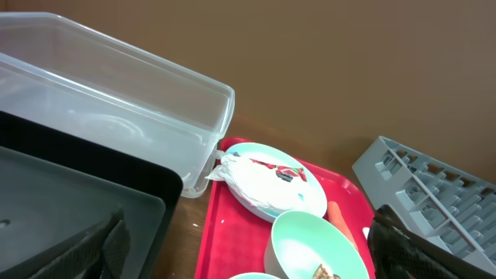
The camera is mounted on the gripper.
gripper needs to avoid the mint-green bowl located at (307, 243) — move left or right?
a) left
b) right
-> a
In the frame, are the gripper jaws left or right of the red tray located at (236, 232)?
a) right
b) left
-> a
